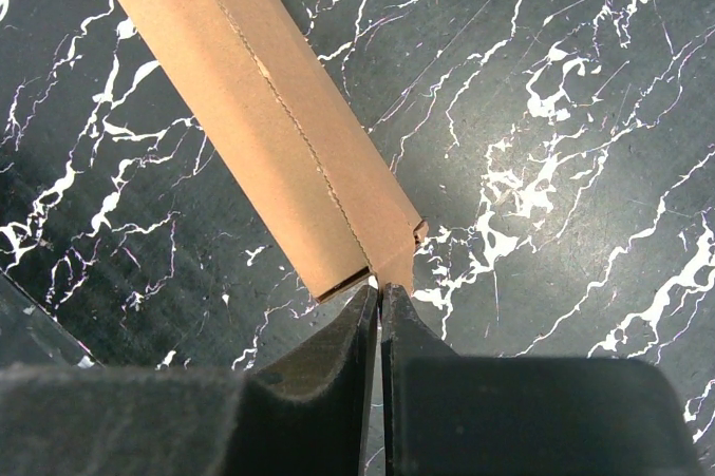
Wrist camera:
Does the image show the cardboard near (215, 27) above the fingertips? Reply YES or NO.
YES.
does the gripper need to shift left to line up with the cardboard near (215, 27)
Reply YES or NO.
YES.
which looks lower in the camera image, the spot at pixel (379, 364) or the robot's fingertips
The spot at pixel (379, 364).
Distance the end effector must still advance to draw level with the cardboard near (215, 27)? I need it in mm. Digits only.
98
